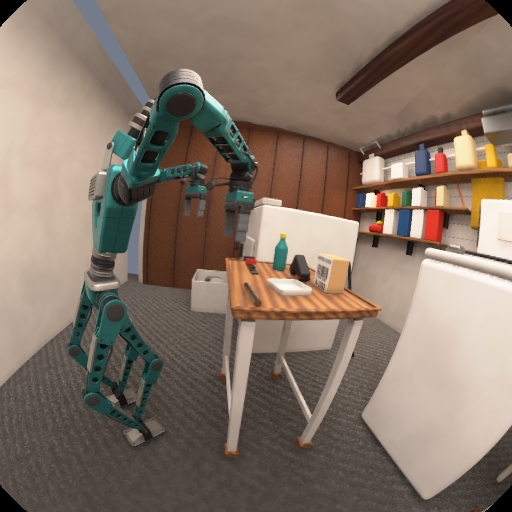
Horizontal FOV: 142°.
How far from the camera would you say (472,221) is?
1.162m

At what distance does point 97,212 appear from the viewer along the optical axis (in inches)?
24.02

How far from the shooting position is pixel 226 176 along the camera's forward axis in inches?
109.61

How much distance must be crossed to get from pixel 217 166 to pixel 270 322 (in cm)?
224.0

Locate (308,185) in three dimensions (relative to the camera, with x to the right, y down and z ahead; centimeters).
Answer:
(80.9, -108.7, 299.7)

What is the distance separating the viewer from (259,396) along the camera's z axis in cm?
114.0

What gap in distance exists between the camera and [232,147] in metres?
0.430

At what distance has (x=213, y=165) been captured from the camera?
2.725 metres

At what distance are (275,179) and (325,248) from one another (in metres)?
1.728

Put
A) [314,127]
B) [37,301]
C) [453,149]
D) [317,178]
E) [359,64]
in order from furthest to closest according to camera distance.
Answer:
[317,178] → [314,127] → [453,149] → [359,64] → [37,301]

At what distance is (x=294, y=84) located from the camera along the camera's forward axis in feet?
5.463

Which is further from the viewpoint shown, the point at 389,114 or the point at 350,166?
the point at 350,166

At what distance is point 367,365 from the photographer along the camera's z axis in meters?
1.501

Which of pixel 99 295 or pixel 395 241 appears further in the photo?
pixel 395 241

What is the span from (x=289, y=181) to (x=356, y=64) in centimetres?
195.6

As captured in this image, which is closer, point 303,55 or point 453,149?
point 303,55

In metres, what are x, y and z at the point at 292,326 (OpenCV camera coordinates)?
(0.305, 0.589, 1.645)

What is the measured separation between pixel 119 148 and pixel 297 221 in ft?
4.070

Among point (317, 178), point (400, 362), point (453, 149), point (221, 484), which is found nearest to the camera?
point (221, 484)

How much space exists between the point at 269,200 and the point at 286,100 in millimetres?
1638

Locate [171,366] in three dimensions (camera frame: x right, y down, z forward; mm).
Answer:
(-623, 814, 1289)

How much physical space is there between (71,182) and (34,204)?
0.496 metres

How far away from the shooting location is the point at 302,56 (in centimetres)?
119.6
